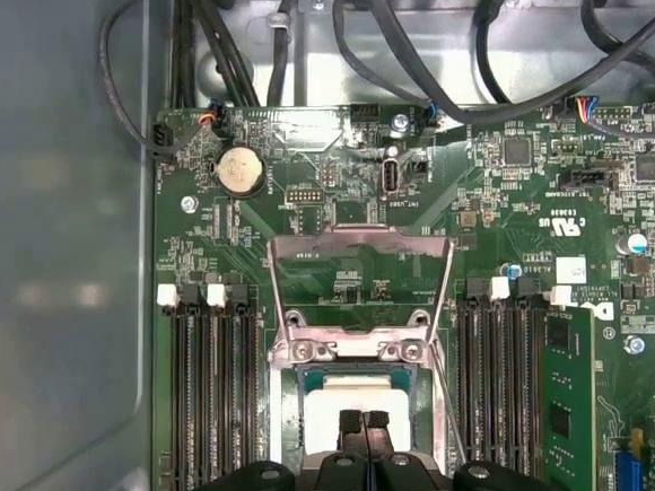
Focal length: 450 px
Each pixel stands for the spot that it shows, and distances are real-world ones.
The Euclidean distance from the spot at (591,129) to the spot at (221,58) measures 17.3 centimetres.
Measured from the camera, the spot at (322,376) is 18.8 centimetres away.
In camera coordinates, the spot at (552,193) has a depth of 19.5 centimetres.
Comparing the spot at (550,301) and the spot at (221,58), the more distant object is the spot at (221,58).
